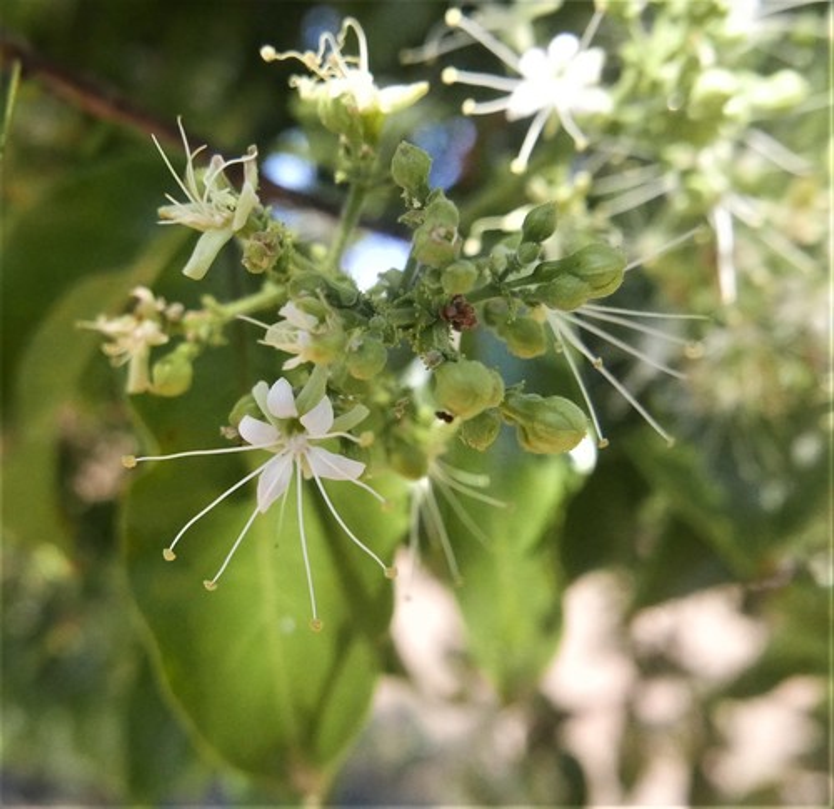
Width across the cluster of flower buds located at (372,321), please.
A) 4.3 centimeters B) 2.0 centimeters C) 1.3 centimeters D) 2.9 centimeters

A

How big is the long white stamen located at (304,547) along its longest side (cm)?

1.6 centimeters.

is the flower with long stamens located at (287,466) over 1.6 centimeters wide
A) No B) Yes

B

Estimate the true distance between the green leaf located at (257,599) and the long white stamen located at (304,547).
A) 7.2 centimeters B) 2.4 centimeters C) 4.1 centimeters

C

